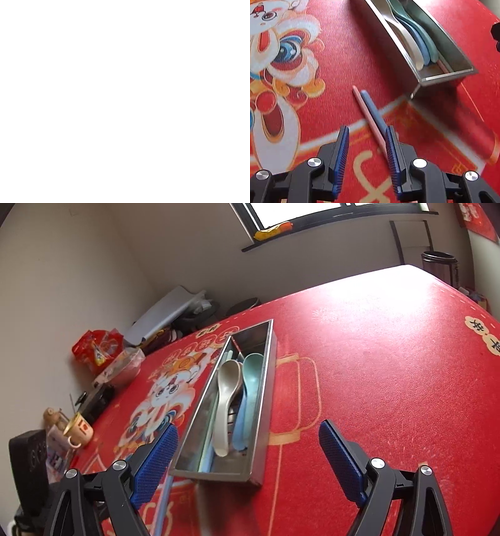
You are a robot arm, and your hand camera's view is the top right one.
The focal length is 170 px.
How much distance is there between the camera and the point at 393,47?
0.631 ft

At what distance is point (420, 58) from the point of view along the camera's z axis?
8.33 inches

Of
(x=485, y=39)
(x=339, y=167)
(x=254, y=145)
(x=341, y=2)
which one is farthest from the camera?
(x=485, y=39)

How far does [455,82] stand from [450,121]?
4.9 centimetres

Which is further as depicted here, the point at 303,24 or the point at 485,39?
the point at 485,39

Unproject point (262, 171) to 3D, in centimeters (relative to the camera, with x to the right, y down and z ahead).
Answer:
(-5.2, 3.5, 6.5)

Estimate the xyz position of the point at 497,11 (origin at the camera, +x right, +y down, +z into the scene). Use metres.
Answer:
(1.283, -0.877, 1.291)

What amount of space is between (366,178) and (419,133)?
0.233 ft

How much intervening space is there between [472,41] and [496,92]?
0.127 meters

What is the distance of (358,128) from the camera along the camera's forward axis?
0.166 metres

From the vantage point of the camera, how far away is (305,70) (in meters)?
0.187

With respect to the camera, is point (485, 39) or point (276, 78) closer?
point (276, 78)

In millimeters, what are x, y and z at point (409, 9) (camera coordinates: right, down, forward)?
(63, -160, 271)

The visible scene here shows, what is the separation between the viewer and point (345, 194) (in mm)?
131

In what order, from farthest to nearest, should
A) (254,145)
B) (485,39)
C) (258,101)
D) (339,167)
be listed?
(485,39) → (258,101) → (254,145) → (339,167)

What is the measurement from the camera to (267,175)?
0.064 meters

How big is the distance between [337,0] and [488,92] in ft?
1.016

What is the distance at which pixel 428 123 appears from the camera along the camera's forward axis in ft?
0.603

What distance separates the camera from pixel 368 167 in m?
0.148

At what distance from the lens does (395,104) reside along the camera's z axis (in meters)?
0.188

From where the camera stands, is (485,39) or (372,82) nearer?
(372,82)

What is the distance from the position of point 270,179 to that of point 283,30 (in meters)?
0.222

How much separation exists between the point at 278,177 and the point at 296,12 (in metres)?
0.266
